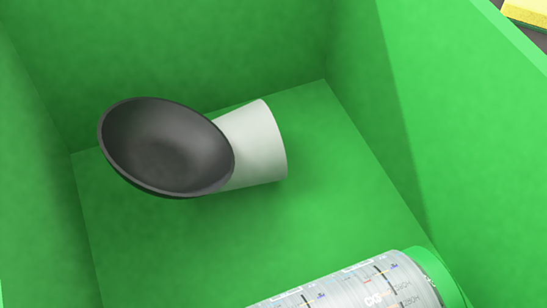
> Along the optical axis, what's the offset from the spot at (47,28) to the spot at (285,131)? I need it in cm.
About 13.1cm.
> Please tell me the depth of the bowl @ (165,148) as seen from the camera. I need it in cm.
About 42.5cm.
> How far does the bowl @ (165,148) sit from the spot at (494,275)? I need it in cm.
About 27.0cm.
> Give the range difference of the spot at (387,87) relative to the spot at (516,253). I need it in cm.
About 9.7cm.
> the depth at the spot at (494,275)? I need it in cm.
About 38.1cm.
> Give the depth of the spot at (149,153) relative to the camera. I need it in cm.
About 41.2cm.
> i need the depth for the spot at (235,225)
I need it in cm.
About 46.9cm.
